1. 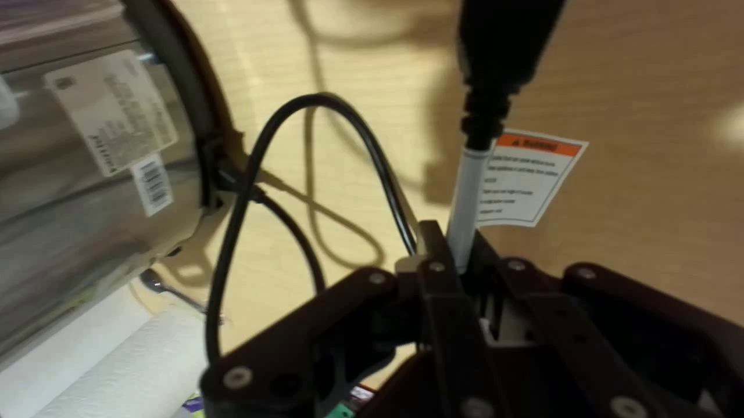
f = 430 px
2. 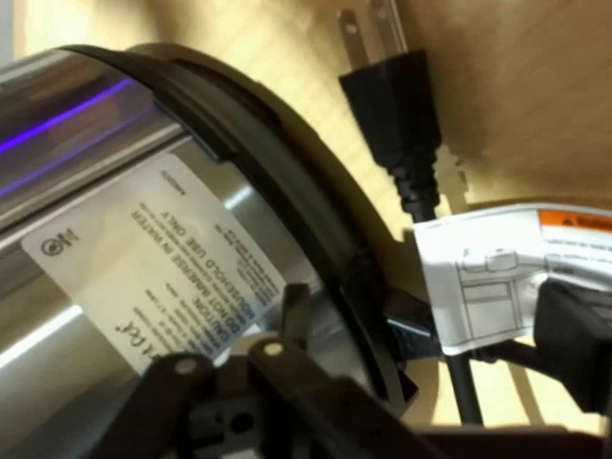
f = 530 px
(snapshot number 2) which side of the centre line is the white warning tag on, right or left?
right
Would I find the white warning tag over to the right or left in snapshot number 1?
left
